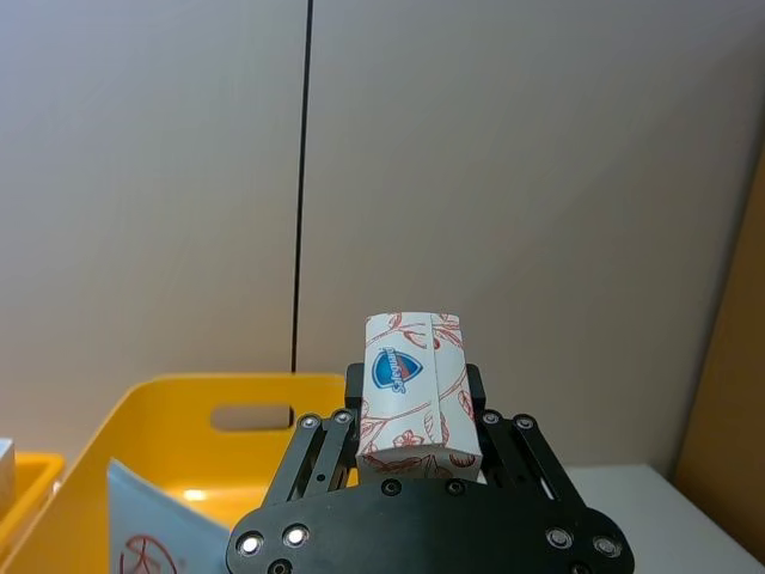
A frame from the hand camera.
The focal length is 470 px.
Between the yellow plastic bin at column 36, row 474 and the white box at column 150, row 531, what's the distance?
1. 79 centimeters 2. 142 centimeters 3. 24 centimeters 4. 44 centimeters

3.

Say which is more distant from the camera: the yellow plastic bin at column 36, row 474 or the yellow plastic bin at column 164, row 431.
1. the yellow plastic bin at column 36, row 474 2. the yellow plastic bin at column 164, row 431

2.

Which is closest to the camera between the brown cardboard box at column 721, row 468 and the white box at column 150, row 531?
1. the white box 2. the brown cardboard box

1.

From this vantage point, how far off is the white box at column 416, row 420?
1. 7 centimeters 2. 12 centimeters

2.

